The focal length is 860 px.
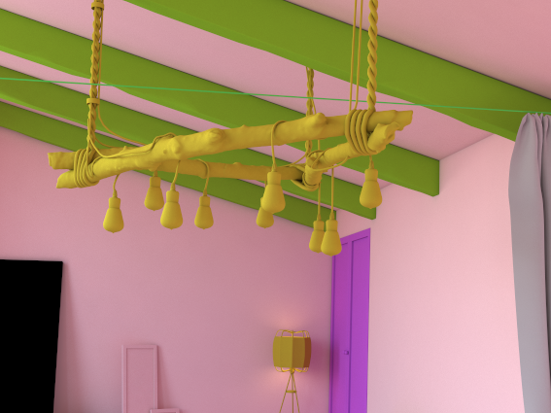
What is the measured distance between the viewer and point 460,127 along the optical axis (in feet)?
19.7

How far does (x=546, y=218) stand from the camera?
15.3 feet

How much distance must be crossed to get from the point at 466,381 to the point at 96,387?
16.8 feet

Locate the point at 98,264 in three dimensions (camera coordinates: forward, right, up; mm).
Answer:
(10040, -2032, -676)

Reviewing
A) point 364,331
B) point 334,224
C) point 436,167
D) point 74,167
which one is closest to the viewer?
point 334,224

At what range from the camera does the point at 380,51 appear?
4.86 m

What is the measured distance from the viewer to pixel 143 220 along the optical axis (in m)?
10.2

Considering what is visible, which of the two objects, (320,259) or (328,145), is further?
(320,259)

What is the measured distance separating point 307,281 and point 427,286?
11.3 feet

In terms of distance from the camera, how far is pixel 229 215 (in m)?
10.4

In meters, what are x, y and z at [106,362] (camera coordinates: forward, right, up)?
(9.92, -1.93, -1.79)

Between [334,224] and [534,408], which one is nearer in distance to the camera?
[334,224]

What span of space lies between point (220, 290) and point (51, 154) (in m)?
5.90

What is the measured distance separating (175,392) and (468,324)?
4.80 meters

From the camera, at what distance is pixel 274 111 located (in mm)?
6788

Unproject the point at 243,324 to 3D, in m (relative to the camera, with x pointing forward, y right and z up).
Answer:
(10.23, -0.38, -1.40)

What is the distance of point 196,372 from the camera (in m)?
10.1

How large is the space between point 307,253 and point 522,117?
5.71 meters

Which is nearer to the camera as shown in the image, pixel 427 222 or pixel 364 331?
pixel 427 222

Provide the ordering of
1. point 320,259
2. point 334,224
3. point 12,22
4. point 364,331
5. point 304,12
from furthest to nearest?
point 320,259 → point 364,331 → point 12,22 → point 304,12 → point 334,224

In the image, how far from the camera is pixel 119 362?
9947mm

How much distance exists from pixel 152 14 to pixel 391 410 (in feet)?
14.0

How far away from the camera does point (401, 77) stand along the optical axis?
4859 millimetres
